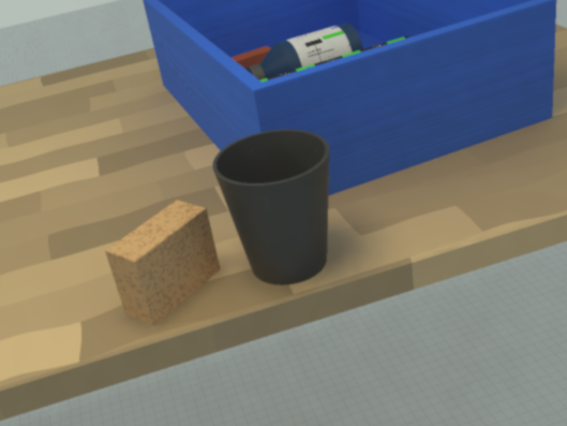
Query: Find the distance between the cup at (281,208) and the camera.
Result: 0.532m.
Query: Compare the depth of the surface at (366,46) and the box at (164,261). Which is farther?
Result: The surface at (366,46).
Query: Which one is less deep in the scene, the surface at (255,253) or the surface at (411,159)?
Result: The surface at (255,253).
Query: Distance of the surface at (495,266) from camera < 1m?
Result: No.
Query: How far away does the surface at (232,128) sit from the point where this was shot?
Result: 0.718m.
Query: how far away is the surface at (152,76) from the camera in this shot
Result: 1.033m.
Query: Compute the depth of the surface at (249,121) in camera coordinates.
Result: 0.653m.
